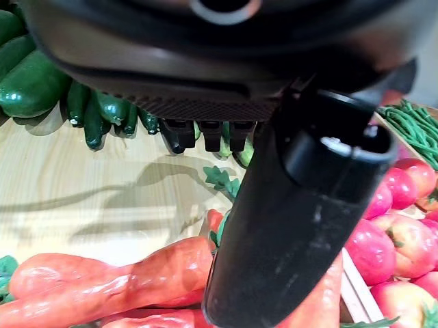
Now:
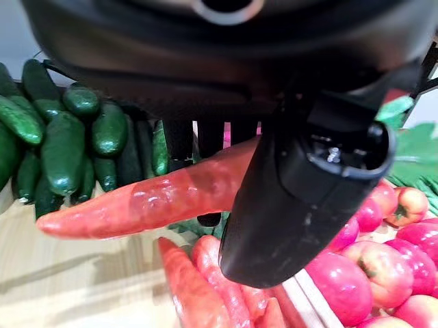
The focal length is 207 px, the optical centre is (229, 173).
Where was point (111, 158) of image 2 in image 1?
hidden
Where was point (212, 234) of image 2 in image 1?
hidden
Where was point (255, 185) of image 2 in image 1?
on the gripper
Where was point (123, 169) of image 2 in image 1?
hidden
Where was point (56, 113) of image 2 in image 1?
hidden
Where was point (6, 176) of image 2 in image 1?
[55, 98]
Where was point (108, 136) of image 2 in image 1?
hidden
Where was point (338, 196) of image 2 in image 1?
on the gripper
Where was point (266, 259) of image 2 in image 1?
on the gripper
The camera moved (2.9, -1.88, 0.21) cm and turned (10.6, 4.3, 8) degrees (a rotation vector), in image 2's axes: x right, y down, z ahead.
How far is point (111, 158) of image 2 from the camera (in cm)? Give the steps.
Same point in image 1: hidden, so can't triangulate
Estimated depth ≈ 33.7 cm
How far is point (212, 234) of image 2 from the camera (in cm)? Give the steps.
Same point in image 1: hidden, so can't triangulate
Estimated depth ≈ 27.2 cm
